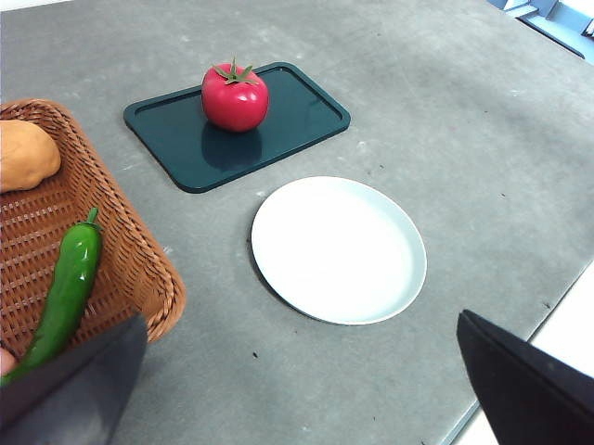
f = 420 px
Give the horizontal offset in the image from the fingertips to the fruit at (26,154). 25.2 cm to the left, more or less.
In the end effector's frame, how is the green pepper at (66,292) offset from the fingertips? The gripper should go 18.9 cm to the left, 9.8 cm down and 19.0 cm forward.
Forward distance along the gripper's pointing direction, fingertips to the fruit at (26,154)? Approximately 27.6 cm.
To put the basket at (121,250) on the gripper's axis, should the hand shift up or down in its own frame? For pointing at the basket at (121,250), the required vertical shift in the gripper frame is down.
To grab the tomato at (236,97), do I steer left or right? Easy: left.
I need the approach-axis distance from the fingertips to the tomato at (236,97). Roughly 41.0 cm.
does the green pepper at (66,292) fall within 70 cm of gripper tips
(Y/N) Y
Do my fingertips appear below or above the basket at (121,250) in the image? In the image, the fingertips are below the basket at (121,250).
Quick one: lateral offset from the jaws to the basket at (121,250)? It's 15.9 cm to the left.
